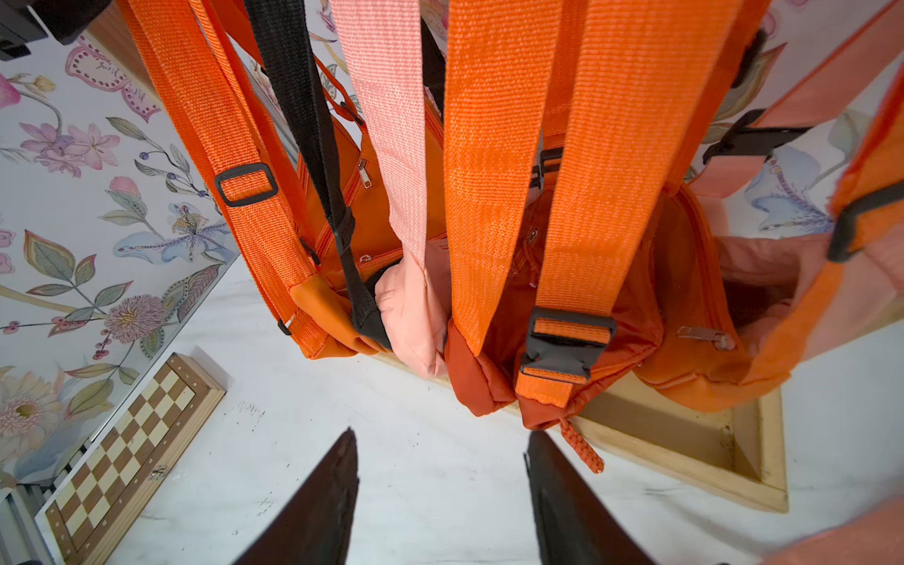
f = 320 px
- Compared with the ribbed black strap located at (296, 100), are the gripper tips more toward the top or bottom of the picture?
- Bottom
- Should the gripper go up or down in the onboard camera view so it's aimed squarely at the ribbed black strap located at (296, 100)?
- Up
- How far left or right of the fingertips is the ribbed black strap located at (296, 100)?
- 7.6 cm to the left
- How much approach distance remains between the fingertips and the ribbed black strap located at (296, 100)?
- 11.8 cm
